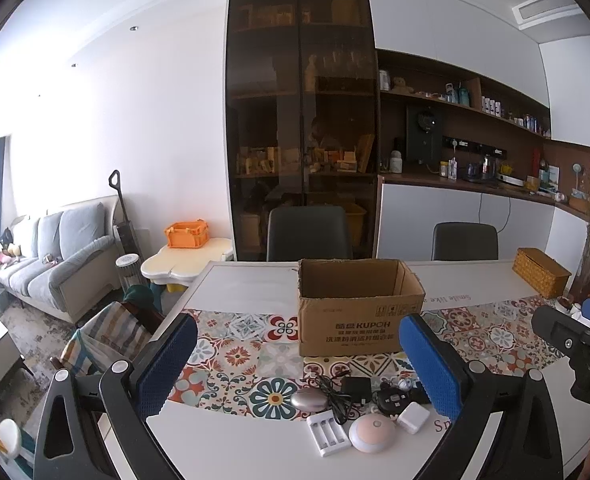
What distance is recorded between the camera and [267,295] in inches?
26.58

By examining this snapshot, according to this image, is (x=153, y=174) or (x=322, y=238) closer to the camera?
(x=322, y=238)

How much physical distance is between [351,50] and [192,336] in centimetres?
149.5

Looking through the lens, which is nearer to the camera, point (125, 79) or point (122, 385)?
point (122, 385)

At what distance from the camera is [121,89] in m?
1.444

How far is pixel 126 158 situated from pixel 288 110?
148.1cm

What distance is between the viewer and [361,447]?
246 mm

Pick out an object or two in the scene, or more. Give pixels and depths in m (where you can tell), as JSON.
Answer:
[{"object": "adjacent wall", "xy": [102, 114]}, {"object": "cardboard box", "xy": [357, 317], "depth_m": 0.402}]

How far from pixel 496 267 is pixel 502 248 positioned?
0.687m

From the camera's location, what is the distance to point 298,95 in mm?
1153

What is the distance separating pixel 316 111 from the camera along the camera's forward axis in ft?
3.933

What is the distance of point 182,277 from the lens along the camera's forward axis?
128.1 centimetres

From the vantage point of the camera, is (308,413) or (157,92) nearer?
(308,413)

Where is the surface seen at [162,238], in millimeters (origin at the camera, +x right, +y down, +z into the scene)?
(-1128, -15, 1864)

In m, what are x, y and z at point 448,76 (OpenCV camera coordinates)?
(1.058, -1.145, 1.171)

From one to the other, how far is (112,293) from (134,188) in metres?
0.941

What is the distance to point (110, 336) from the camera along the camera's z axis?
0.438 meters

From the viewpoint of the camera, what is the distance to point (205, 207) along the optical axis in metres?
1.754
